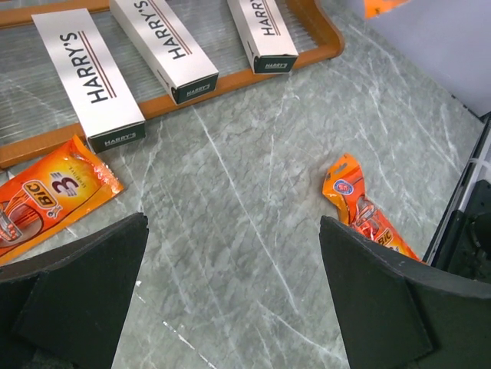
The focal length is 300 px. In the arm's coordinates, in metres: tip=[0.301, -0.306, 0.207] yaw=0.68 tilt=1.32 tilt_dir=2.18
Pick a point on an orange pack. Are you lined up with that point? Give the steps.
Orange pack: pixel (69, 184)
Where the gripper would land if it went straight down: (191, 275)
Offset right in the picture ≈ -0.129 m
Offset up in the picture ≈ 0.076 m
Picture right, in the arm's axes = (cos(yaw), sin(yaw)) = (cos(0.68), sin(0.68)) = (0.778, 0.629)
Picture up, in the arm's axes = (-sin(yaw), cos(yaw)) = (-0.629, 0.778)
Move = offset right × picture right + offset up × picture up = -0.129 × (0.778, 0.629) + 0.076 × (-0.629, 0.778) = (-0.148, -0.022) m
Goal = tip + move = (0.301, -0.306) + (-0.148, -0.022) = (0.153, -0.328) m
Distance to move = √((-0.148)² + (-0.022)²) = 0.150 m
Lined up (within 0.02 m)? 0.150 ≥ 0.02, so no
